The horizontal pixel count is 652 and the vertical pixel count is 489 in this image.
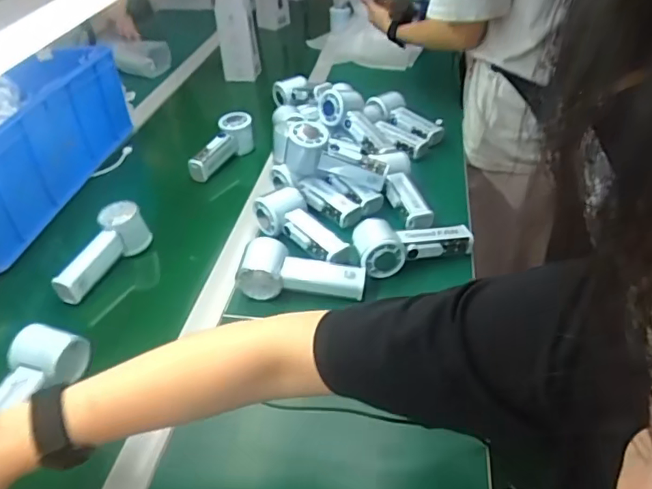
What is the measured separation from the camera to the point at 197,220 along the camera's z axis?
1308mm

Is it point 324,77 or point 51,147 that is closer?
point 51,147

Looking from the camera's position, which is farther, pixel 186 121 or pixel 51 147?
pixel 186 121

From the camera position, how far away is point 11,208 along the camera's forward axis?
2.465ft

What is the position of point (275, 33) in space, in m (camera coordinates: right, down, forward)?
(-0.165, -0.687, 1.758)

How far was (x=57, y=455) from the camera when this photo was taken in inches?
15.52

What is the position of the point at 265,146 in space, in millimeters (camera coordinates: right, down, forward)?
(-112, -183, 1007)

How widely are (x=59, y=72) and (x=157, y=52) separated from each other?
13.76 inches

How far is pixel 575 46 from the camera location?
0.833 metres

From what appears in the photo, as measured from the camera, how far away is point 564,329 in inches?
10.53

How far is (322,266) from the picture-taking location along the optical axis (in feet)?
2.153

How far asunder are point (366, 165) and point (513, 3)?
0.335 m

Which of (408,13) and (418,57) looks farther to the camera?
(418,57)

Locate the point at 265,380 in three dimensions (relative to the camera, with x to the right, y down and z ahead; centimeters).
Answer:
(-4.5, 10.1, 40.0)

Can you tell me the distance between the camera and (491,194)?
1030mm

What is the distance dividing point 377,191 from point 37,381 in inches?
19.59

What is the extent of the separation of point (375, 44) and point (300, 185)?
0.606m

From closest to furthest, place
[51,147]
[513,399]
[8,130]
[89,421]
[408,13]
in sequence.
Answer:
[513,399]
[89,421]
[8,130]
[51,147]
[408,13]

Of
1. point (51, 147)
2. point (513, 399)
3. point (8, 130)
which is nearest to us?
point (513, 399)

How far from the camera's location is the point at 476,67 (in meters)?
0.973

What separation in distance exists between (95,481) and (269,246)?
0.310 m

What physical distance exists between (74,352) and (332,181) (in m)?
0.420

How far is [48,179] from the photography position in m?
0.824
